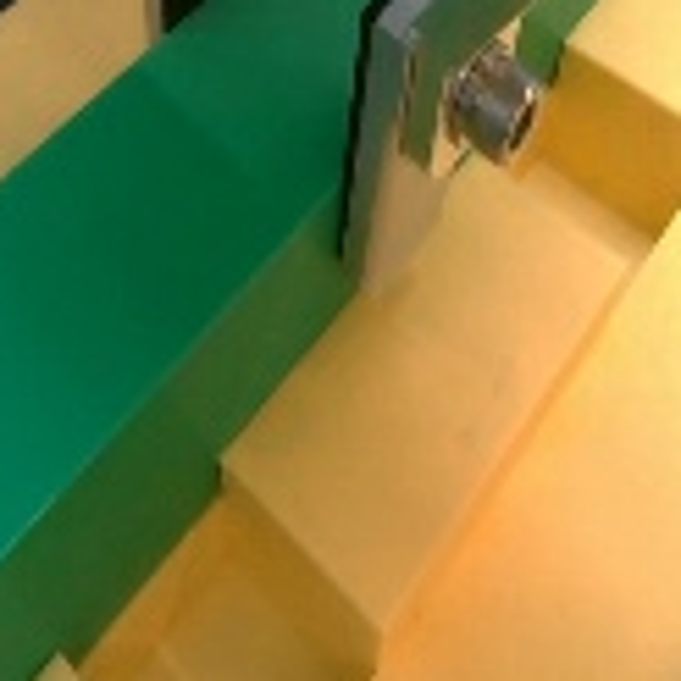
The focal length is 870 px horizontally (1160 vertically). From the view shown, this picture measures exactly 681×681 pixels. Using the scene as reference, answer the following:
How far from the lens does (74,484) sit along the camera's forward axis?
0.102 metres

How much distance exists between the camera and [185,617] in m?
0.150

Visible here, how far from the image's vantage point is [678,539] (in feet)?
0.481

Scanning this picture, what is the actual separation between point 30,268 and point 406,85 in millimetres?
53

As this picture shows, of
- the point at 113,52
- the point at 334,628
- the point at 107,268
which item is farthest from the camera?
the point at 113,52

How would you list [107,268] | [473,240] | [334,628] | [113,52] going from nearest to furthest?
[107,268], [334,628], [473,240], [113,52]

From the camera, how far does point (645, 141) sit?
186 mm

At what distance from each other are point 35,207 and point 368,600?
64 millimetres

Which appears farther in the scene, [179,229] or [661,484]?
[661,484]

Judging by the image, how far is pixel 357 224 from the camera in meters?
0.126

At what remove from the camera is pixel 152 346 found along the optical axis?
110 millimetres

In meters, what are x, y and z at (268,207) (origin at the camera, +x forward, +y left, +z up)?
(0.123, 0.010, 0.014)

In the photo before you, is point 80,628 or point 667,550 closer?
point 80,628

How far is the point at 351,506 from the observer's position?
0.135 m

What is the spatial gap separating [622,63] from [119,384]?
0.409 feet

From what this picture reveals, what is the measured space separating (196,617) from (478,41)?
88 mm

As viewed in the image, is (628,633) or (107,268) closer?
(107,268)

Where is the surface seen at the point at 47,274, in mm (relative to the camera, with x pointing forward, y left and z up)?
(113, 40, 7)

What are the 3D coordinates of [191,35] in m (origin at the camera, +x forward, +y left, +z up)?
(0.137, 0.024, 0.037)

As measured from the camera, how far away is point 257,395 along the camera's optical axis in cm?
13.8

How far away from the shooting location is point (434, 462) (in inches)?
5.49

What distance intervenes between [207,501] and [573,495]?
0.060 meters

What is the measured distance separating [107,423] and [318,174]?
0.042m
